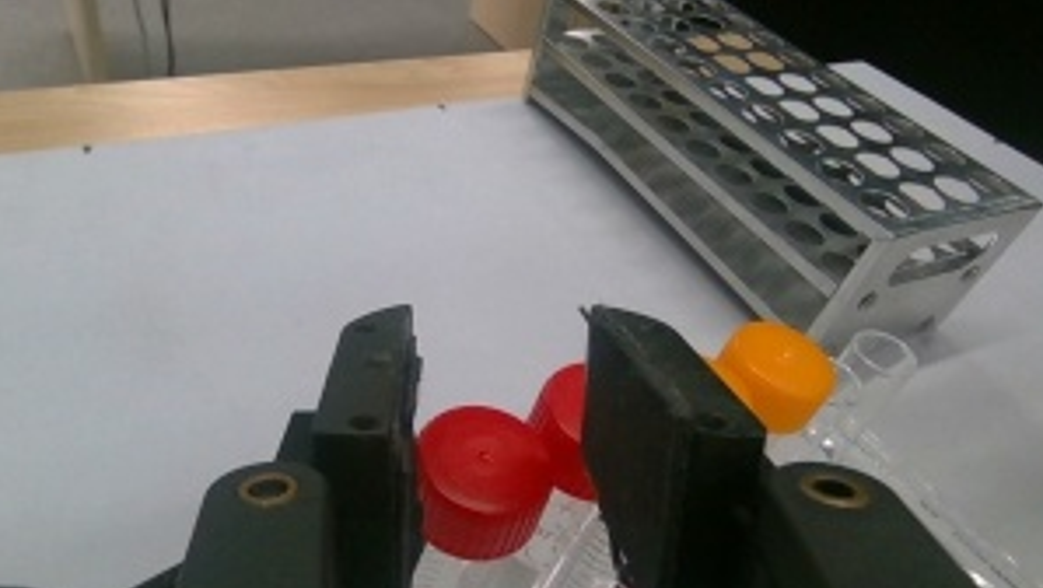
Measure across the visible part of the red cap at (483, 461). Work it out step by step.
Actual size ≈ 1.9 cm
Endpoints: (479, 406), (492, 559)
Apparent size = √((492 - 479)² + (559 - 406)²) = 154 px
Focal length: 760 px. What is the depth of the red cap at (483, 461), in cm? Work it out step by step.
Distance from the camera = focal length × actual size / apparent size = 760 × 1.9 / 154 = 9.4 cm
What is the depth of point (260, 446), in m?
0.261
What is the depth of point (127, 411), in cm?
26.2
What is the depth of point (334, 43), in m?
2.175
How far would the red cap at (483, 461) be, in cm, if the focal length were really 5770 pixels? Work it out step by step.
Distance from the camera = focal length × actual size / apparent size = 5770 × 1.9 / 154 = 71.2 cm
